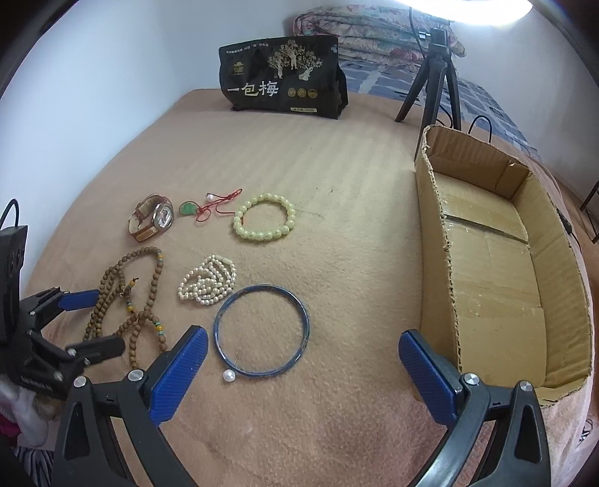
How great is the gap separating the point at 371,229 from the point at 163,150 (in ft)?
1.23

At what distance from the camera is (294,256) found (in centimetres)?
19.0

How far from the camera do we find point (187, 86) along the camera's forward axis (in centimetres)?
45.7

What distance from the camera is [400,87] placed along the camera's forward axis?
18.95 inches

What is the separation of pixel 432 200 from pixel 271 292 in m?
0.14

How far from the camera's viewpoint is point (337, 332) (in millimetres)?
155

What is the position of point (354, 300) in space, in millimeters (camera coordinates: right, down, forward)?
(40, 29, 166)

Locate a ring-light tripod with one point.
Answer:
(434, 71)

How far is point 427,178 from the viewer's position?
0.15m

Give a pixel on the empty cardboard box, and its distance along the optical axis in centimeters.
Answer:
(498, 270), 16.0 centimeters

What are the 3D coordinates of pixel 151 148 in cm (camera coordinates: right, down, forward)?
(-29.0, -21.8, 33.8)

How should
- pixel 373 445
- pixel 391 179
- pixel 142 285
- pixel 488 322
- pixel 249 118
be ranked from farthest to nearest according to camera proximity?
pixel 249 118
pixel 391 179
pixel 142 285
pixel 488 322
pixel 373 445

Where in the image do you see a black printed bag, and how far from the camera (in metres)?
(285,82), 0.302 metres

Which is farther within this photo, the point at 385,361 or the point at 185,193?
the point at 185,193

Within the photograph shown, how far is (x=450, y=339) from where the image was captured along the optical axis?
0.09 m

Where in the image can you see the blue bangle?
(262, 330)

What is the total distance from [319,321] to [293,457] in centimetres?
10.0

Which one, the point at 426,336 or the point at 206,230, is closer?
the point at 426,336

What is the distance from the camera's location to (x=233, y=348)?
0.15 metres

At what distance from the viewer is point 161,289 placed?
0.599 feet

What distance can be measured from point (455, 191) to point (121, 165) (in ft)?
1.83
